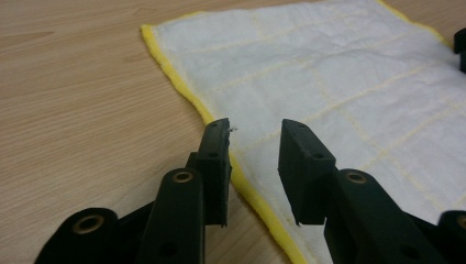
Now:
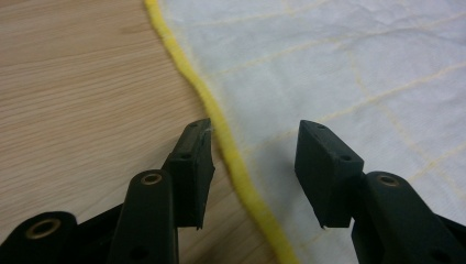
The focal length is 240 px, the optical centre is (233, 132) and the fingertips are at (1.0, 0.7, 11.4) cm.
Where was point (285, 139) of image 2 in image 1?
[268, 141]
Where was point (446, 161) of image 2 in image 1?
[393, 149]
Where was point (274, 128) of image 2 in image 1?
[259, 132]
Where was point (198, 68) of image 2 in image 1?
[193, 88]
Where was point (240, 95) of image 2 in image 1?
[229, 107]
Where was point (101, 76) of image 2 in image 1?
[112, 98]
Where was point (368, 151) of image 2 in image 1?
[333, 145]
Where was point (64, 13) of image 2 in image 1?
[73, 47]
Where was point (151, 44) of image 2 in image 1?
[151, 70]
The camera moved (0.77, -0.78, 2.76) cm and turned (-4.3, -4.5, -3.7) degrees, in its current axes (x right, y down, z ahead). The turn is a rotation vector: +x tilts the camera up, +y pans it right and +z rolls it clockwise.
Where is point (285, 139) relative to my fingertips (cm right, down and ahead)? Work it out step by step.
In image 1: (268, 141)
Lens distortion: small
With the camera's turn undone = (268, 141) rotated by (4.3, 4.5, 3.7) degrees = (287, 126)
Disparity in y = 126 - 139 = -13 px
Pixels from centre = 126 - 132 = -6 px
Depth = (focal length * move down - pixels from centre * move ahead) / disparity = (240 * (-0.78) - (-6) * 2.76) / (-13) = (-187.2 - (-16.56)) / (-13) = -170.64 / (-13) = 13.1 cm
Right of the camera = (x - centre x) * depth / focal length = (285 - 233) * 13.1 / 240 = 2.8 cm
Down from the camera = (y - centre y) * depth / focal length = (139 - 132) * 13.1 / 240 = 0.4 cm
From the fingertips = (right, down, depth) - fingertips = (2.8, 0.4, 13.1) - (1.0, 0.7, 11.4) = (1.8, -0.3, 1.7) cm
If I closed now, would that point be between the fingertips? no
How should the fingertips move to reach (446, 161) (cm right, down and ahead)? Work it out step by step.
In image 1: (393, 149)
Lens distortion: small
With the camera's turn undone = (393, 149) rotated by (4.3, 4.5, 3.7) degrees = (420, 143)
Disparity in x = 420 - 446 = -26 px
Pixels from centre = 420 - 233 = 187 px
Depth = (focal length * move right - pixels from centre * move ahead) / disparity = (240 * 0.77 - 187 * 2.76) / (-26) = (184.8 - 516.12) / (-26) = -331.32 / (-26) = 12.7 cm
Right of the camera ~ 11.5 cm
Down from the camera ~ 1.5 cm
From the fingertips = (right, down, depth) - fingertips = (11.5, 1.5, 12.7) - (1.0, 0.7, 11.4) = (10.5, 0.8, 1.3) cm
If I closed now, would that point be between the fingertips? no
